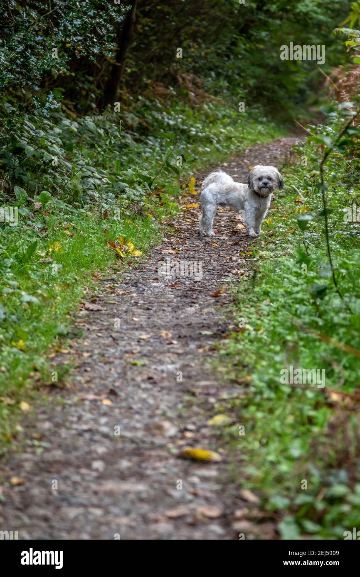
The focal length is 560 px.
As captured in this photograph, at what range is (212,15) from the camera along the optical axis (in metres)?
18.2

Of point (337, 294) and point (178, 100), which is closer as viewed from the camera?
point (337, 294)

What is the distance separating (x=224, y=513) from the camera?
122 inches

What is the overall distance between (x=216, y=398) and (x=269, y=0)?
66.4 feet

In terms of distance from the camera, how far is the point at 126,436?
3.83 m

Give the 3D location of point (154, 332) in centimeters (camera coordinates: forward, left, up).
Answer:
(539, 25, -42)

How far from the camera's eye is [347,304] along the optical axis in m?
4.79

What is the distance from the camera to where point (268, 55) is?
22.9m

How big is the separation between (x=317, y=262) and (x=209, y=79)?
14.8 m

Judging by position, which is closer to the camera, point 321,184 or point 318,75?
point 321,184

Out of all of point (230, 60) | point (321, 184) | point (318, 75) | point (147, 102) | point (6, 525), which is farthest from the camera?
point (318, 75)

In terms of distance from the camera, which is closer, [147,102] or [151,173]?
[151,173]

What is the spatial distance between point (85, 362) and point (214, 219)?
6029 millimetres

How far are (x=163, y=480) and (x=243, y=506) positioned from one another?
520mm

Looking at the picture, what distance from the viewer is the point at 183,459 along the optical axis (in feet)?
11.7

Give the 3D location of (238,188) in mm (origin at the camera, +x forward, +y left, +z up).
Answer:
(8750, -912, 1561)

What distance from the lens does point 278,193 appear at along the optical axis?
10.5 meters

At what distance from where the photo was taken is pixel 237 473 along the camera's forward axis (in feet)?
11.1

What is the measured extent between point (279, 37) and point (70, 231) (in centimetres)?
1893

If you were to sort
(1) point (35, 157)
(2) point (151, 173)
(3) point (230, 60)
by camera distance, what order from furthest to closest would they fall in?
(3) point (230, 60) → (2) point (151, 173) → (1) point (35, 157)

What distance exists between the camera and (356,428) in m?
3.15

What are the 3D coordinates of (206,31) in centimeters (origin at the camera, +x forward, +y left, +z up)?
(1919, -90, 882)
